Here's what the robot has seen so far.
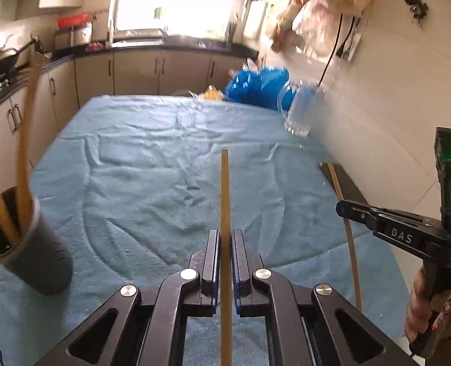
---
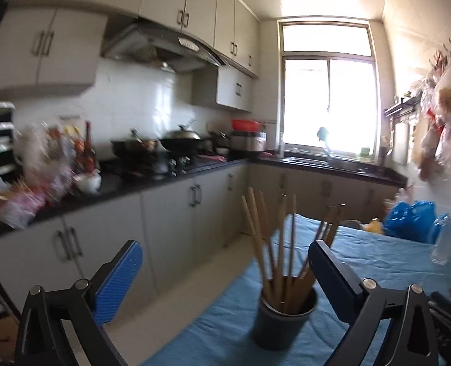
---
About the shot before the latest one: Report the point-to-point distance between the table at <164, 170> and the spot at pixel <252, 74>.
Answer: 671 millimetres
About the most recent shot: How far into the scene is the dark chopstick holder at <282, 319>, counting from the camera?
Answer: 184 millimetres
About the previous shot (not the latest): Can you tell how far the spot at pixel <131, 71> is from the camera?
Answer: 1151 millimetres
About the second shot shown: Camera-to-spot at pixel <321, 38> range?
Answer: 1639 millimetres
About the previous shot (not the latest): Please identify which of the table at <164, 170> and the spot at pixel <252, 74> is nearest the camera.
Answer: the table at <164, 170>
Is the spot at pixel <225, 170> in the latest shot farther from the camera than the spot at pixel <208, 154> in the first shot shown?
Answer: yes
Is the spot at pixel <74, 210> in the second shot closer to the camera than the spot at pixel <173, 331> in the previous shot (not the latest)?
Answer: no
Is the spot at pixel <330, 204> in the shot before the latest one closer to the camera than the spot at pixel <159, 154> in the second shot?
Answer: yes
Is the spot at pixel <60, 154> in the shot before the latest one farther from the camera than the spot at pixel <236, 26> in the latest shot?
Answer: no
